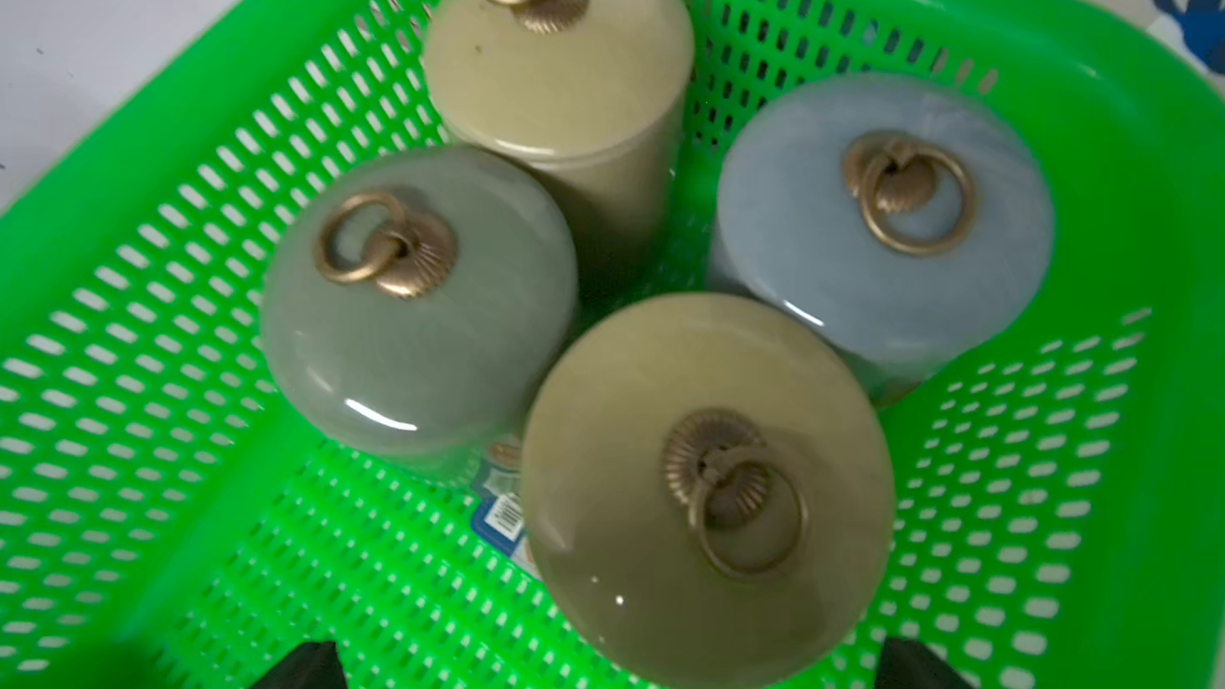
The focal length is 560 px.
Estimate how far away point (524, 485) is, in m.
0.123
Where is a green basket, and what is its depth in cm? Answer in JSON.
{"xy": [85, 522], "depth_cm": 17.3}
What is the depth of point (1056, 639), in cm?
11.0
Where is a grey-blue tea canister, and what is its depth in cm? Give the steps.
Pixel: (883, 229)
Endpoints: (746, 126), (1017, 315)
Apparent size = sqrt((1017 - 746)^2 + (315 - 126)^2) = 330 px
True size ≈ 7.8 cm
Depth = focal length * true size / apparent size = 560 * 7.8 / 330 = 13.2 cm
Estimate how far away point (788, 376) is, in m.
0.120
